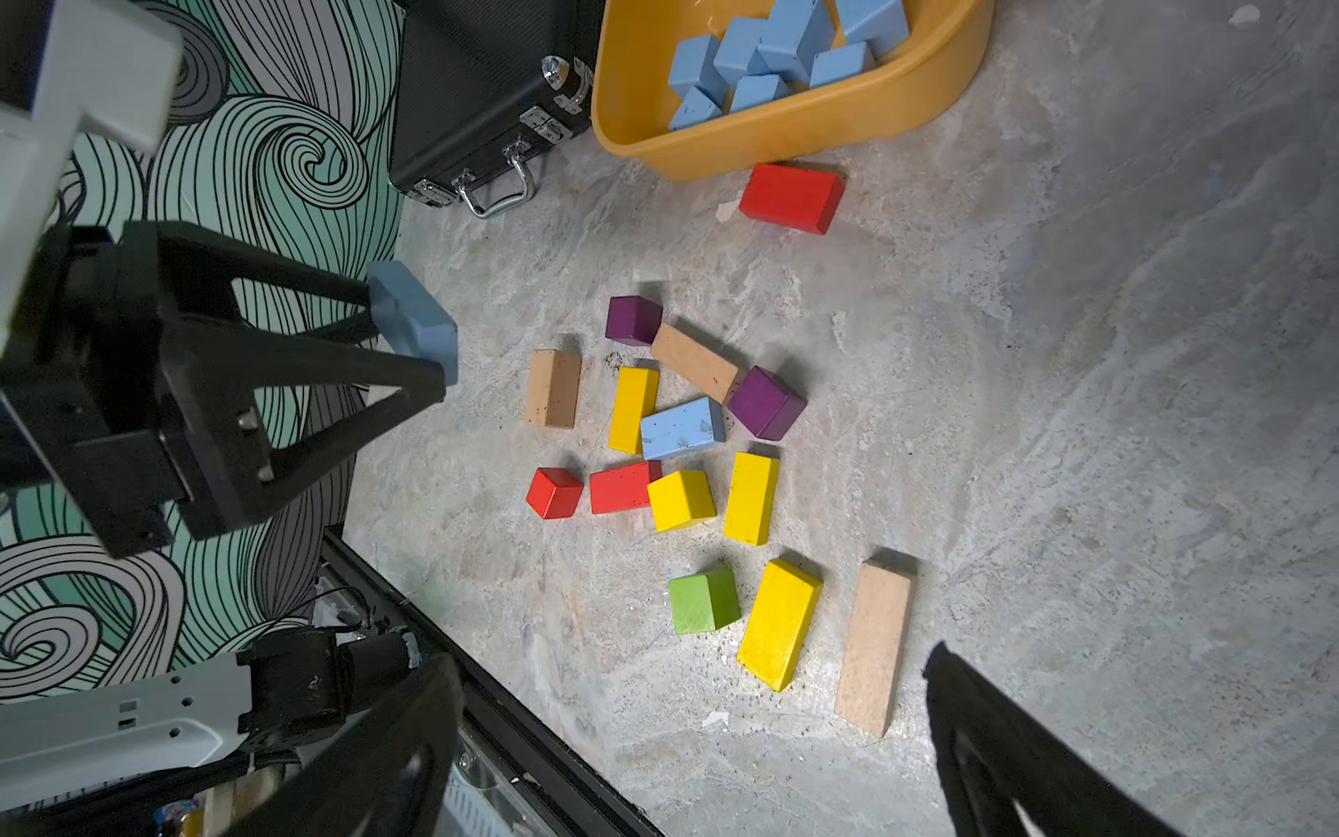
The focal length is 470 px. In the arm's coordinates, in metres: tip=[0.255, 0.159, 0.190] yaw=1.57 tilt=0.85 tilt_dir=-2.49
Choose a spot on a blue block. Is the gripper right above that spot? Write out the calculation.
Blue block: pixel (685, 428)
Spot straight below the gripper: (880, 577)
Offset right in the image ≈ -0.117 m
Offset up in the image ≈ 0.079 m
Image right, in the arm's axes = (cos(yaw), sin(yaw)) = (cos(1.57), sin(1.57)) = (0.001, 1.000)
Image up, in the arm's axes = (-sin(yaw), cos(yaw)) = (-1.000, 0.001)
Move = offset right · image right + offset up · image up = -0.117 · (0.001, 1.000) + 0.079 · (-1.000, 0.001) = (-0.079, -0.117) m
Target = tip + move = (0.255, 0.159) + (-0.079, -0.117) = (0.176, 0.042) m
Distance to move = √((-0.079)² + (-0.117)²) = 0.141 m
Lined up (within 0.02 m)? 0.141 ≥ 0.02, so no
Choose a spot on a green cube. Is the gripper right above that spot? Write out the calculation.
Green cube: pixel (704, 600)
Spot straight below the gripper: (880, 577)
Offset right in the image ≈ -0.097 m
Offset up in the image ≈ -0.019 m
Image right, in the arm's axes = (cos(yaw), sin(yaw)) = (cos(1.57), sin(1.57)) = (0.001, 1.000)
Image up, in the arm's axes = (-sin(yaw), cos(yaw)) = (-1.000, 0.001)
Move = offset right · image right + offset up · image up = -0.097 · (0.001, 1.000) + (-0.019) · (-1.000, 0.001) = (0.019, -0.097) m
Target = tip + move = (0.255, 0.159) + (0.019, -0.097) = (0.274, 0.062) m
Distance to move = √(0.019² + (-0.097)²) = 0.099 m
Lined up (within 0.02 m)? 0.099 ≥ 0.02, so no
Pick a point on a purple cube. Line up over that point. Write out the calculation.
Purple cube: pixel (764, 405)
Spot straight below the gripper: (880, 577)
Offset right in the image ≈ -0.053 m
Offset up in the image ≈ 0.085 m
Image right, in the arm's axes = (cos(yaw), sin(yaw)) = (cos(1.57), sin(1.57)) = (0.001, 1.000)
Image up, in the arm's axes = (-sin(yaw), cos(yaw)) = (-1.000, 0.001)
Move = offset right · image right + offset up · image up = -0.053 · (0.001, 1.000) + 0.085 · (-1.000, 0.001) = (-0.085, -0.053) m
Target = tip + move = (0.255, 0.159) + (-0.085, -0.053) = (0.170, 0.106) m
Distance to move = √((-0.085)² + (-0.053)²) = 0.100 m
Lined up before moving (within 0.02 m)? 0.100 ≥ 0.02, so no
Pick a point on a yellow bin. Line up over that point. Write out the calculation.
Yellow bin: pixel (895, 97)
Spot straight below the gripper: (880, 577)
Offset right in the image ≈ 0.029 m
Offset up in the image ≈ 0.214 m
Image right, in the arm's axes = (cos(yaw), sin(yaw)) = (cos(1.57), sin(1.57)) = (0.001, 1.000)
Image up, in the arm's axes = (-sin(yaw), cos(yaw)) = (-1.000, 0.001)
Move = offset right · image right + offset up · image up = 0.029 · (0.001, 1.000) + 0.214 · (-1.000, 0.001) = (-0.214, 0.029) m
Target = tip + move = (0.255, 0.159) + (-0.214, 0.029) = (0.041, 0.188) m
Distance to move = √((-0.214)² + 0.029²) = 0.216 m
Lined up before moving (within 0.02 m)? 0.216 ≥ 0.02, so no
